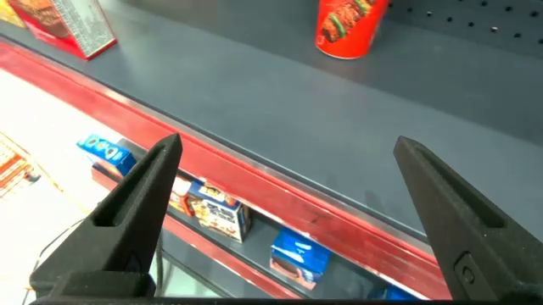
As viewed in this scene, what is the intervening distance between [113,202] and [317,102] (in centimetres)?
25.6

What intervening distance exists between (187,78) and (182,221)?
1.324 ft

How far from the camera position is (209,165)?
0.290 meters

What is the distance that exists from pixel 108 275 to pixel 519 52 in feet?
1.641

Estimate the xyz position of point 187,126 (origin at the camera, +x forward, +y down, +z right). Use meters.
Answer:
(0.285, -0.023, -0.084)

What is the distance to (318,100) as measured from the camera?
0.310m

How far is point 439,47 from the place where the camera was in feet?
1.223

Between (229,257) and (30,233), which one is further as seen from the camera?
(30,233)

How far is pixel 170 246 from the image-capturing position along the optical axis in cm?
95.4

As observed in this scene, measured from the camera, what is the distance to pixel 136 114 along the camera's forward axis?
0.309 m

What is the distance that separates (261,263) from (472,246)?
0.536 m

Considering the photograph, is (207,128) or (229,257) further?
(229,257)

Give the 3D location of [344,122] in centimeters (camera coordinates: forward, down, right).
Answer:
(29.4, -2.8, 8.0)

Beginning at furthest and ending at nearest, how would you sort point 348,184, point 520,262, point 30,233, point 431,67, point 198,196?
point 30,233, point 198,196, point 431,67, point 348,184, point 520,262

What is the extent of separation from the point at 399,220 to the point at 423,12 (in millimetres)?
308

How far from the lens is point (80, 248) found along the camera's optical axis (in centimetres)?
6.7

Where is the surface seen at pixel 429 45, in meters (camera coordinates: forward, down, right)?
(0.374, -0.141, 0.219)

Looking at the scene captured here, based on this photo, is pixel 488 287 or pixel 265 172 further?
pixel 265 172

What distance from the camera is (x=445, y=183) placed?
9.2 cm

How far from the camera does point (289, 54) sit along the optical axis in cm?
35.1

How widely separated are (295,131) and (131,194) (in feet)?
0.692

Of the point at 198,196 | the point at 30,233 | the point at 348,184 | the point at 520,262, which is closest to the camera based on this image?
the point at 520,262

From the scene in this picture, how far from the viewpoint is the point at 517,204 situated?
244 millimetres
